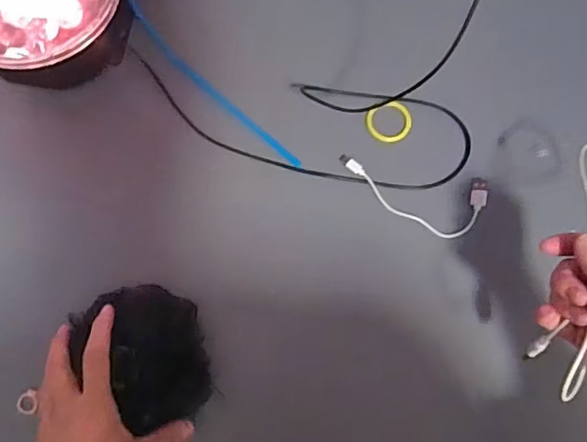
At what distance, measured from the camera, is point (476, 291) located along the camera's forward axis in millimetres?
478

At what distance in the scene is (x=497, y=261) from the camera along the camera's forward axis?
0.481 metres

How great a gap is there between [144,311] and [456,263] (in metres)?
0.279

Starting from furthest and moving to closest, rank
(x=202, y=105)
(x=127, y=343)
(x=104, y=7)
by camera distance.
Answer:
(x=202, y=105) → (x=104, y=7) → (x=127, y=343)

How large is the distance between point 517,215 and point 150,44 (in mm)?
388

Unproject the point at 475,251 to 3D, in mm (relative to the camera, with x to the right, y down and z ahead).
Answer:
(167, 28, 483)

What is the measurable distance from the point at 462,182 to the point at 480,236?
0.183 feet

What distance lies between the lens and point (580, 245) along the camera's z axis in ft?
1.169

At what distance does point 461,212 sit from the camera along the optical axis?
494 mm

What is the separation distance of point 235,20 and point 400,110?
188mm

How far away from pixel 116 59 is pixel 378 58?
26.5 centimetres

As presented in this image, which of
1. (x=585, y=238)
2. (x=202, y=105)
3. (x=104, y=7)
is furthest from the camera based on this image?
(x=202, y=105)

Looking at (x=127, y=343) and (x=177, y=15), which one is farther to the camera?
(x=177, y=15)

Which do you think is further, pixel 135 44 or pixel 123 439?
pixel 135 44

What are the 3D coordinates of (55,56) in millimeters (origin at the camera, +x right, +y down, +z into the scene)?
(-211, -145, 458)

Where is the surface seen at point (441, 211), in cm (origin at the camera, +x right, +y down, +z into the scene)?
(14.0, -0.9, 49.8)

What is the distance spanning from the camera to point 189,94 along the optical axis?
509 mm

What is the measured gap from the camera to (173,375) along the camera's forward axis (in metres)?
0.405

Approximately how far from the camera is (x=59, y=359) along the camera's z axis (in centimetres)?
40.3

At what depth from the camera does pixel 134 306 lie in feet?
1.355

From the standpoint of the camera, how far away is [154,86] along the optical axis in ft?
1.673

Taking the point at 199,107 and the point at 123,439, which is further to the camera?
the point at 199,107

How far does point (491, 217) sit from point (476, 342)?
0.377ft
